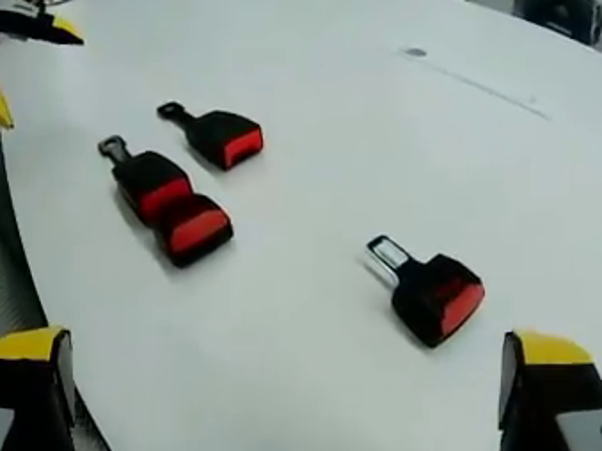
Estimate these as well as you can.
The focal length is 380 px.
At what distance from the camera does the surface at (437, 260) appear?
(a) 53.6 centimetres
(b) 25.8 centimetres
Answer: b
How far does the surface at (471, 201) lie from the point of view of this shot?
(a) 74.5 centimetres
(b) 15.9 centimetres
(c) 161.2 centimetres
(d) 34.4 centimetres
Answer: d
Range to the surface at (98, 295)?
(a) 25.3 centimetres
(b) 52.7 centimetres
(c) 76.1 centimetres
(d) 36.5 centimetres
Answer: a
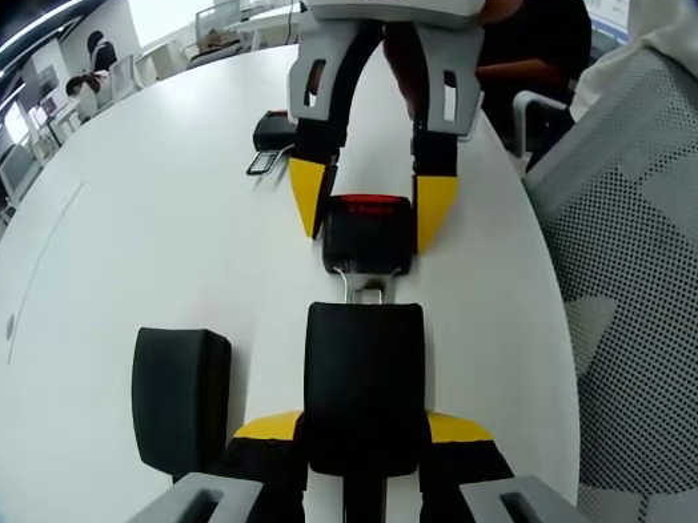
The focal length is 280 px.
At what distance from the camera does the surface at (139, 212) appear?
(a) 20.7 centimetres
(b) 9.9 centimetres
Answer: a
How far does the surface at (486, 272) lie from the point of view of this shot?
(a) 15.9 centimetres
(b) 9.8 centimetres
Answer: a
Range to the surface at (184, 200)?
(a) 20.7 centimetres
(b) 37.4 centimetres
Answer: a
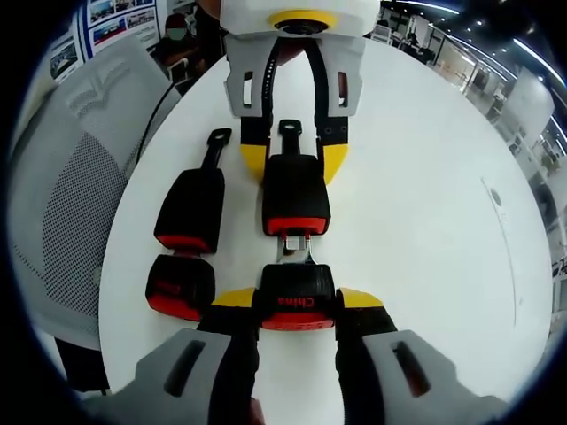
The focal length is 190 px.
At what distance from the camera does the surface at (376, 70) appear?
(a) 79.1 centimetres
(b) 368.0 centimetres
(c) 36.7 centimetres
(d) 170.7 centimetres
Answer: c
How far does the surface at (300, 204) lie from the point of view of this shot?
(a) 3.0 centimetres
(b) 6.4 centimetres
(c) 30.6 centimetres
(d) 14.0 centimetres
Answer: d
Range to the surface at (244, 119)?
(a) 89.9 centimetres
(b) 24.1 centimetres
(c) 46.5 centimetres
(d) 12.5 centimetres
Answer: d
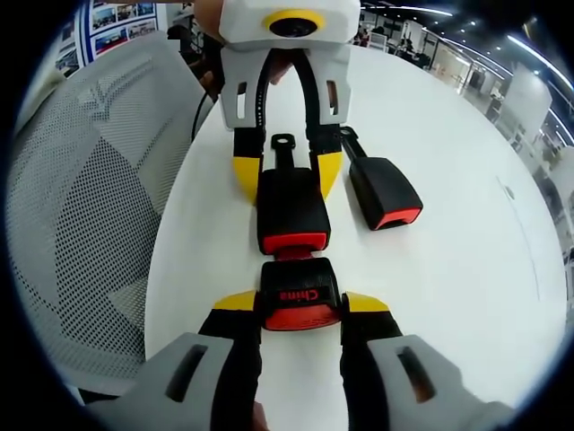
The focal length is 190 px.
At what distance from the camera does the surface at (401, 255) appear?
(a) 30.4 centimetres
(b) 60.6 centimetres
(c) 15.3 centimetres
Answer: c
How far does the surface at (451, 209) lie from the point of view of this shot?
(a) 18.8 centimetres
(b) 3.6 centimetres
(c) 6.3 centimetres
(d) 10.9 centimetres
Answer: a
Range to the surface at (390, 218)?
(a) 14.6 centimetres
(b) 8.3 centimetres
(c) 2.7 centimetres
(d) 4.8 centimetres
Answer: a
